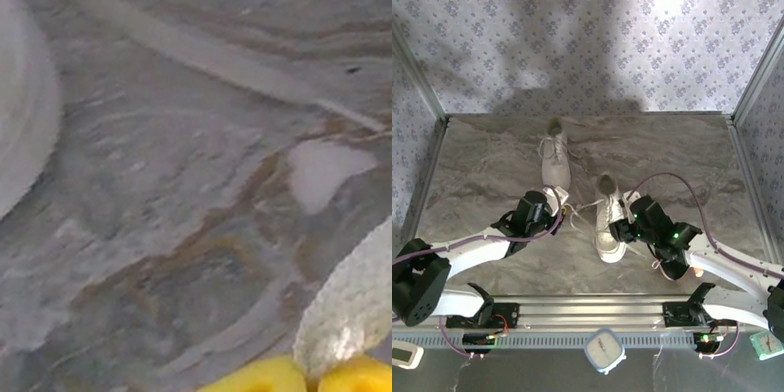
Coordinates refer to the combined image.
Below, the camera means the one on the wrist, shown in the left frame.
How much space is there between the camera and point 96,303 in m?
0.19

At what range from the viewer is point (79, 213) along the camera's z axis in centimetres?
20.4

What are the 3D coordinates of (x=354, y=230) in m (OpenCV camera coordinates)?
(0.038, 0.008, 0.188)

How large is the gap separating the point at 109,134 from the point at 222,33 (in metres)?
0.04

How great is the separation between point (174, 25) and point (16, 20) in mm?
46

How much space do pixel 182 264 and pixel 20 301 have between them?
40mm

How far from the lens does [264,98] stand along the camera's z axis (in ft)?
0.67

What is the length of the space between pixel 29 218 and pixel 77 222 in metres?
0.01

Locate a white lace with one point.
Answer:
(368, 291)

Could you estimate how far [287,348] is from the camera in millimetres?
181

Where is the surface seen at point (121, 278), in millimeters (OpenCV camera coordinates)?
(-17, 19, 195)

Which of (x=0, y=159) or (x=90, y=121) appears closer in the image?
(x=0, y=159)

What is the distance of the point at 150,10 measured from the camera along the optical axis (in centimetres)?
22.3

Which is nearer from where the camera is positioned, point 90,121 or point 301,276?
point 301,276

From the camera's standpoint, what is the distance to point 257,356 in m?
0.18

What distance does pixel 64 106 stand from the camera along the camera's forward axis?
216mm

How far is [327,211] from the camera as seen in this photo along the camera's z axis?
7.52 inches
